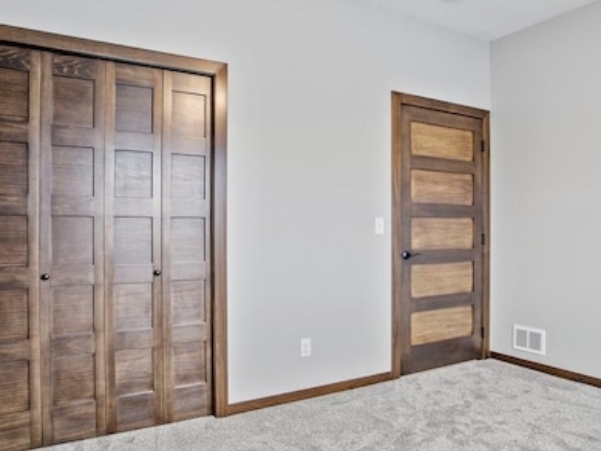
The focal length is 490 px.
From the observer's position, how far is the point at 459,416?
9.27ft

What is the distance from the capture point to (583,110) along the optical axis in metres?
3.45

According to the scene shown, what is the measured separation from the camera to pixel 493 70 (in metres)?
4.13

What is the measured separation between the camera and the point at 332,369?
3332 millimetres

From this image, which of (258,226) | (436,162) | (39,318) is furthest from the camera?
(436,162)

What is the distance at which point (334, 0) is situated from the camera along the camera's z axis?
337 centimetres

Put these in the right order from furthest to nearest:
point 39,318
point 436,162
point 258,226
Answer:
point 436,162 > point 258,226 > point 39,318

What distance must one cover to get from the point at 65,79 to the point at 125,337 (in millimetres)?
1406

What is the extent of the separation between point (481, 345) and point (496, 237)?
0.95 m

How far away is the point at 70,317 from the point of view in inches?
104

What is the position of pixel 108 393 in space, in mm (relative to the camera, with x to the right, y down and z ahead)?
(-1028, 912, 2723)

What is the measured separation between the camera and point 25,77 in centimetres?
257

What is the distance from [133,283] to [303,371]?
1230mm

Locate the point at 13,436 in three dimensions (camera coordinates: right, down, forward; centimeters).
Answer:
(-141, 105, 253)

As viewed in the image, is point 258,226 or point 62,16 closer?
point 62,16

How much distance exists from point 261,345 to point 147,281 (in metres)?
0.80

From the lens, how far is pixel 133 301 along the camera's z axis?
2785mm

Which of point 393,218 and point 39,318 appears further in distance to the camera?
point 393,218

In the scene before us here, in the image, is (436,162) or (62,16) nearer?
(62,16)

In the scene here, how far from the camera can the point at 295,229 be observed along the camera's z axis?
3.21 metres

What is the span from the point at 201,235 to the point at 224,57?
1.08 metres

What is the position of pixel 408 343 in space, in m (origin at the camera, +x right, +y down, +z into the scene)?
(0.84, 0.91, 3.68)

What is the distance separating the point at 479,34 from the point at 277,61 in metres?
1.94
